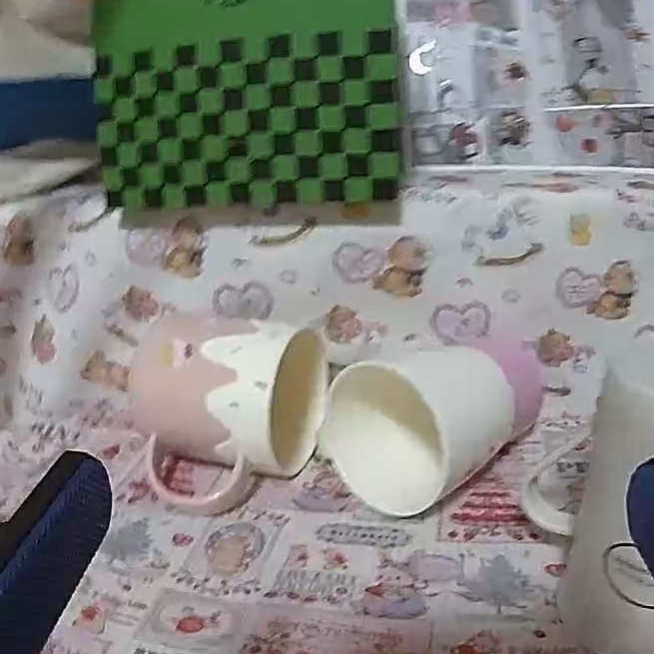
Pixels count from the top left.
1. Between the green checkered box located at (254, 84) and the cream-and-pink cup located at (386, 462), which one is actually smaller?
the cream-and-pink cup
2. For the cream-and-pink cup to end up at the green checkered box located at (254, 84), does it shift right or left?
left
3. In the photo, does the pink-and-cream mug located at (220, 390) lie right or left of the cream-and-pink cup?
left
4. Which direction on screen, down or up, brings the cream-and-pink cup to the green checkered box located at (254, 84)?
up
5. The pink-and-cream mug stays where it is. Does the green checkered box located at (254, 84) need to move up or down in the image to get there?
down
